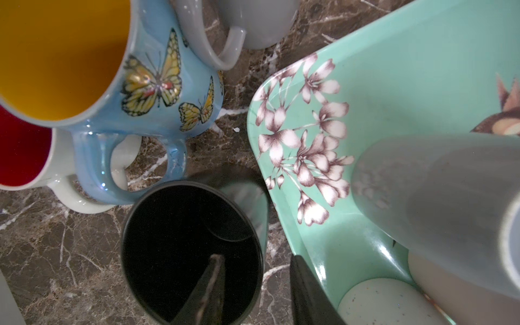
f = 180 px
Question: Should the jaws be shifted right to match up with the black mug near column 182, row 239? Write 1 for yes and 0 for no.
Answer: 0

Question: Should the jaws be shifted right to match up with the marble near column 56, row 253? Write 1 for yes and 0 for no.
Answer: 0

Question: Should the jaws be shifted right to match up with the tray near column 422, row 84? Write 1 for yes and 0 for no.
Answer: 1

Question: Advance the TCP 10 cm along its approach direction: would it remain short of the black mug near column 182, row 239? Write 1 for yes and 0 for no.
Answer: 0

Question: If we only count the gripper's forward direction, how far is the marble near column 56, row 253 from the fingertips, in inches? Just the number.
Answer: 3.5

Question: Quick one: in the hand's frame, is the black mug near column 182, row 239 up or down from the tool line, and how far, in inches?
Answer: down by 1.2

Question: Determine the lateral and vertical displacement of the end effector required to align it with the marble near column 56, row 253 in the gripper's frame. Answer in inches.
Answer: left by 9.7, down by 4.2

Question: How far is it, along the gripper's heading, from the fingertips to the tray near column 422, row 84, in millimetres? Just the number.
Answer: 105

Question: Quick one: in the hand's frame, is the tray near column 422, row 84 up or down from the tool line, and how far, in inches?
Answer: up by 2.9

